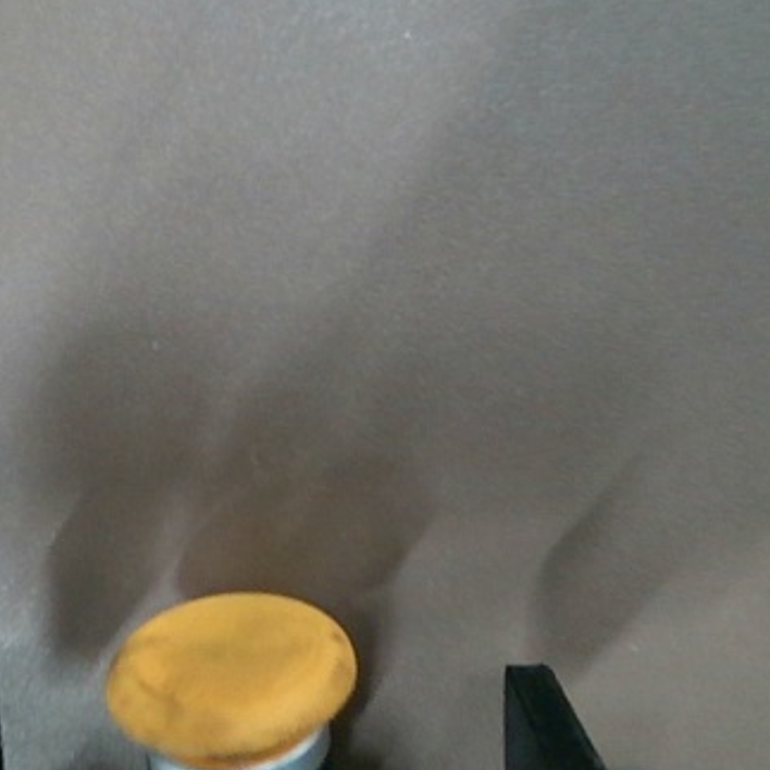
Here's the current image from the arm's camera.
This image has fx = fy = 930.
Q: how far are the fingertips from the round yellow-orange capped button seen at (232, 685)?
30 millimeters.
